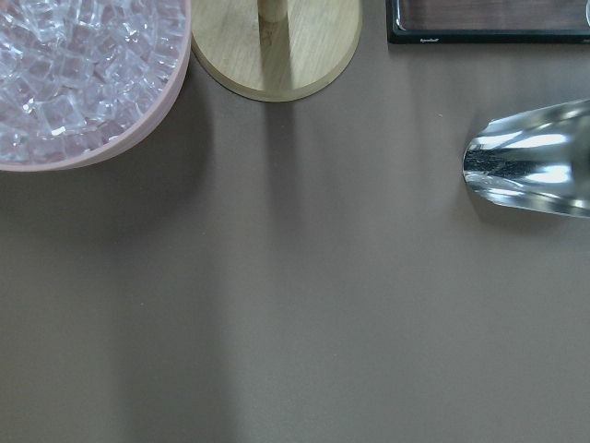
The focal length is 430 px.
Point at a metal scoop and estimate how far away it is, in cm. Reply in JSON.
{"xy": [535, 161], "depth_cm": 35.2}
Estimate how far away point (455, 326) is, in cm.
36.4
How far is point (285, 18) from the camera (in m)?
0.358
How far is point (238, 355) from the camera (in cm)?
35.4
